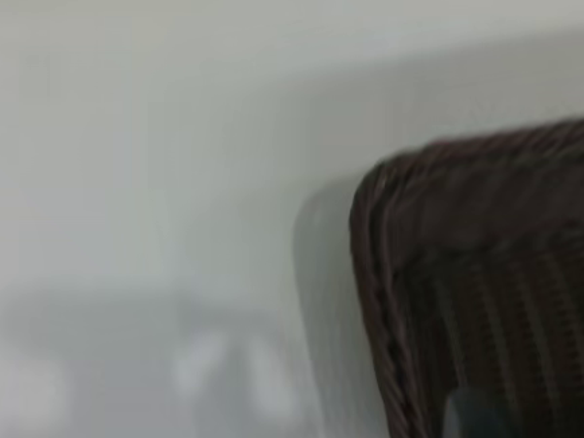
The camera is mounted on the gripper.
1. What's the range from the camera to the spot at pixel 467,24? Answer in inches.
19.7 in
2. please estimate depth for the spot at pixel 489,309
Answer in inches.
17.7 in
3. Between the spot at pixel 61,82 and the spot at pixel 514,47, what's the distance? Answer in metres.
0.264 m
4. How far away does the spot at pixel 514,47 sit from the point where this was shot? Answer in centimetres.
50.2 cm
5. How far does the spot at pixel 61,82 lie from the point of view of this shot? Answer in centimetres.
45.1 cm
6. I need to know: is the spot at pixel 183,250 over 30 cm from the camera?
yes
